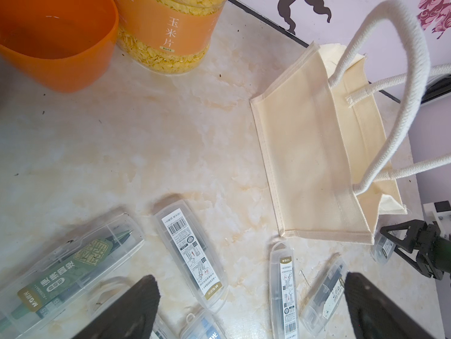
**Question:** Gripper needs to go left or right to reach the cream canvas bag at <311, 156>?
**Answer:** Right

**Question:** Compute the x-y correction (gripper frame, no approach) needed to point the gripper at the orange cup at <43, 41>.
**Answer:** Left by 237 mm, then up by 111 mm

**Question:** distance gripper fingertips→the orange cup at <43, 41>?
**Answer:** 334 mm

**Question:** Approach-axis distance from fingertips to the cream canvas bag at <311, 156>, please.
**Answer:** 188 mm

